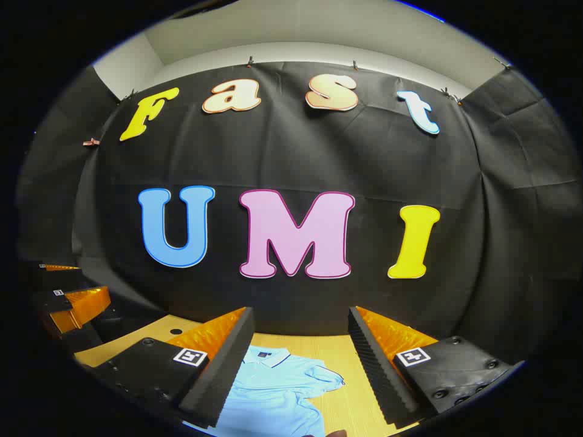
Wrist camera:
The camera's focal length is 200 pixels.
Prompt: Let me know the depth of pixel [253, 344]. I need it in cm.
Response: 56.9 centimetres

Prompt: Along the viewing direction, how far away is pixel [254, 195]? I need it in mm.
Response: 600 millimetres

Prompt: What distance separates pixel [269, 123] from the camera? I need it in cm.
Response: 64.3 centimetres

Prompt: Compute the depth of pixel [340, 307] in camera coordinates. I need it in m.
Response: 0.610 metres

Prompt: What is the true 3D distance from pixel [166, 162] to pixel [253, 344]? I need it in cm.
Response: 84.4 centimetres

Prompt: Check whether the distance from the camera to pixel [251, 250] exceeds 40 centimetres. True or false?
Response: True

